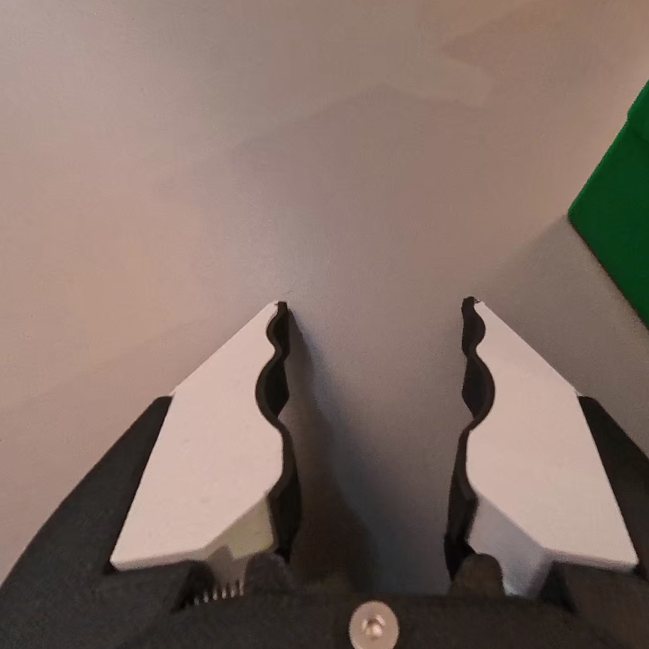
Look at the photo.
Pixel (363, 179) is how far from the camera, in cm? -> 17.1 centimetres
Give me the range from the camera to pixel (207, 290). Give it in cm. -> 16.3 centimetres
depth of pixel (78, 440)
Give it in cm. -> 15.0 centimetres
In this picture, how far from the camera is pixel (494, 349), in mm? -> 101 millimetres
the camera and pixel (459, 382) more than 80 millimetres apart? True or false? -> true
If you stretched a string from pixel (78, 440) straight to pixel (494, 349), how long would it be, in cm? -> 14.1 centimetres
